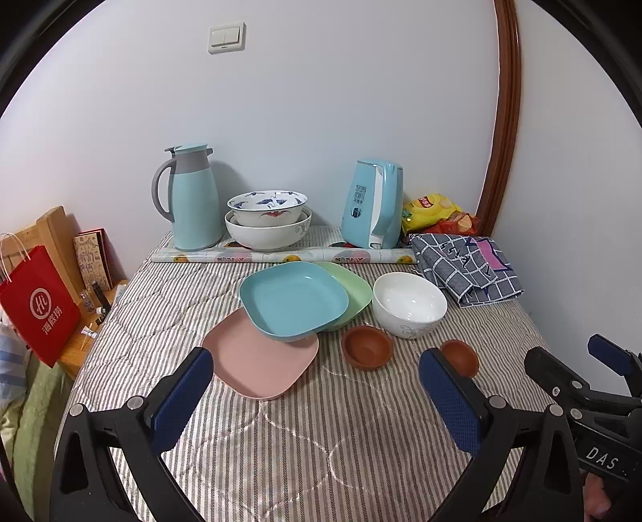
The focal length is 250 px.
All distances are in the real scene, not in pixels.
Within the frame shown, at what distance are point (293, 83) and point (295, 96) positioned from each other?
0.118 ft

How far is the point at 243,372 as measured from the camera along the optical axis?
300 millimetres

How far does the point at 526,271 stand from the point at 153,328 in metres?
0.907

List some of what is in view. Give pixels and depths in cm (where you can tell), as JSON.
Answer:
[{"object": "larger white bowl", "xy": [268, 235], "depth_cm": 46.8}, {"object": "blue kettle", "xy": [375, 204], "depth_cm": 49.6}, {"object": "teal thermos jug", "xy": [192, 200], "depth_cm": 46.6}, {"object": "patterned bowl", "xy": [267, 206]}, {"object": "red bag", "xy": [36, 305]}, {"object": "green plate", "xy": [352, 287]}]

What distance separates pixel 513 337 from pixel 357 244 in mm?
406

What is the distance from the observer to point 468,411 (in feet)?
0.210

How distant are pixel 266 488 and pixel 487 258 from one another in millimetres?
615

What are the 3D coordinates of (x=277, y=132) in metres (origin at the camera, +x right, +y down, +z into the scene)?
(-0.098, -0.361, 0.523)

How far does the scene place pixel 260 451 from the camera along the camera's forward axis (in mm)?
220

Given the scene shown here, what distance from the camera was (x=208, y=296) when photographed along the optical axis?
41.4cm

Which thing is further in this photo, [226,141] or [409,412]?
[226,141]

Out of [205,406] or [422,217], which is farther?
[422,217]

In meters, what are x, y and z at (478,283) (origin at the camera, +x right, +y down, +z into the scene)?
(0.350, 0.008, 0.452)

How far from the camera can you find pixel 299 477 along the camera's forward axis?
200 millimetres

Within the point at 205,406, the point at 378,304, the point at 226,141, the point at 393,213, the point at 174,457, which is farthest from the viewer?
the point at 226,141

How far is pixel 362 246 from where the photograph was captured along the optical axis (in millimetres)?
556

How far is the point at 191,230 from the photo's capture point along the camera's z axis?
1.632 feet

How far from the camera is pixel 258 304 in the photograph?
360mm
